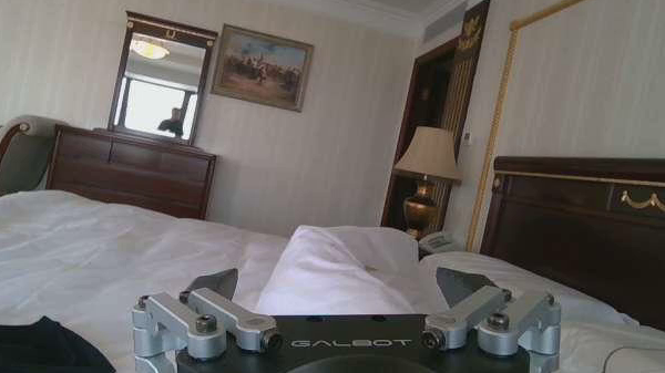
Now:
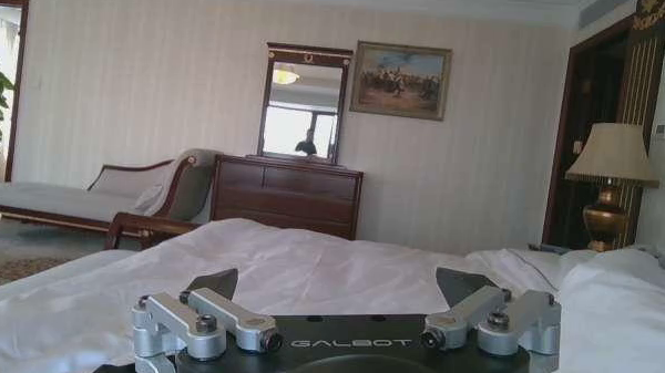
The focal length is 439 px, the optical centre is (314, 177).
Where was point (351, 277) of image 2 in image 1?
[152, 250]
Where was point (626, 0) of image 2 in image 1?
[456, 23]
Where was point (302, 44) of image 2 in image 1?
[164, 18]
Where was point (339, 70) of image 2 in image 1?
[202, 50]
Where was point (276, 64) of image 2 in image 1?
[137, 36]
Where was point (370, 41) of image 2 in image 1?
[236, 26]
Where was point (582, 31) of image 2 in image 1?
[425, 45]
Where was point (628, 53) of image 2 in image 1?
[453, 69]
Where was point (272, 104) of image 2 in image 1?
[128, 76]
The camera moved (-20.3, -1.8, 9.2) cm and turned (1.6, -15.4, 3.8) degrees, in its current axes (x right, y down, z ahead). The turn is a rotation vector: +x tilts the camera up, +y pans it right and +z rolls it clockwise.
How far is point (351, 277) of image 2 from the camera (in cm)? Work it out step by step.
Match in image 1: (152, 250)
Lens distortion: small
Corrected for the turn = (152, 250) rotated by (-1.6, 15.4, -3.8) degrees = (281, 264)
Disparity in x = 281 - 351 = -70 px
Pixels from centre = 281 - 314 = -33 px
Depth = (focal length * move right - pixels from centre * move ahead) / disparity = (439 * (-20.3) - (-33) * 9.2) / (-70) = (-8911.7 - (-303.6)) / (-70) = -8608.1 / (-70) = 123.0 cm
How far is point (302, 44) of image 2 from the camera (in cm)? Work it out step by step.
Match in image 1: (164, 18)
Lens distortion: small
Corrected for the turn = (164, 18) rotated by (-1.6, 15.4, -3.8) degrees = (279, 46)
Disparity in x = 279 - 302 = -23 px
Pixels from centre = 279 - 314 = -35 px
Depth = (focal length * move right - pixels from centre * move ahead) / disparity = (439 * (-20.3) - (-35) * 9.2) / (-23) = (-8911.7 - (-322)) / (-23) = -8589.7 / (-23) = 373.5 cm
